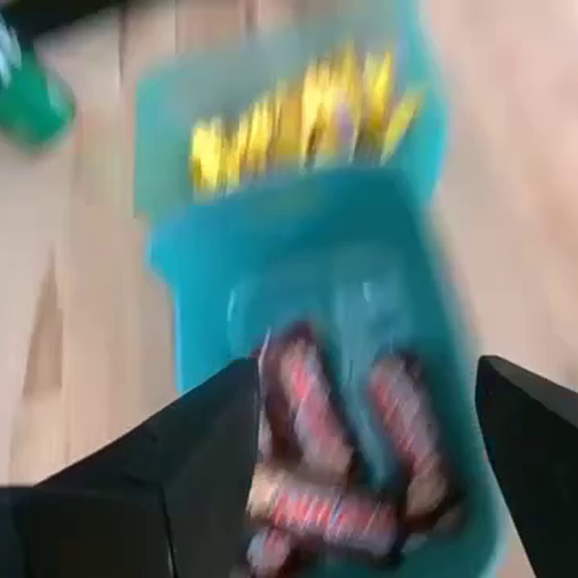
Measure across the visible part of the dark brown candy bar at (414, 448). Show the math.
Physical size ≈ 8.7 cm
Edge pixels: (389, 356), (436, 523)
Apparent size = √((436 - 389)² + (523 - 356)²) = 173 px
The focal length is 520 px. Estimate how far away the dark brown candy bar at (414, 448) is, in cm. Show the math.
Distance from the camera = focal length · physical size / apparent size = 520 · 8.7 / 173 = 26.2 cm
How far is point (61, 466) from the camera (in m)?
0.33
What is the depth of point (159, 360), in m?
0.34
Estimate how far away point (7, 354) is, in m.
0.37
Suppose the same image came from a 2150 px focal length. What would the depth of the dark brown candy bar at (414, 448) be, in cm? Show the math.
Distance from the camera = focal length · physical size / apparent size = 2150 · 8.7 / 173 = 108.1 cm
